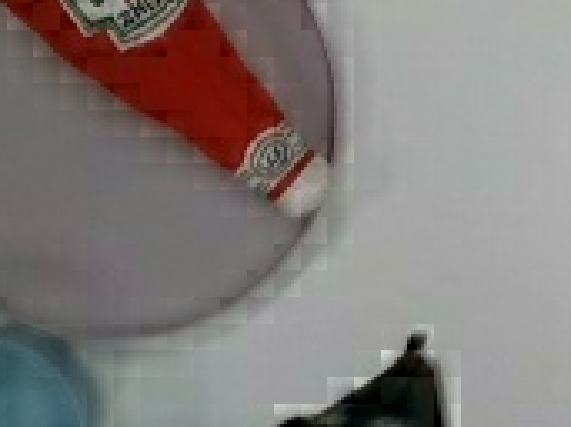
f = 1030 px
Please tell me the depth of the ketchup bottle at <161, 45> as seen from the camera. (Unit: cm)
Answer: Depth: 53.8 centimeters.
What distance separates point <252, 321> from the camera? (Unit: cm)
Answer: 60.1 centimeters from the camera.
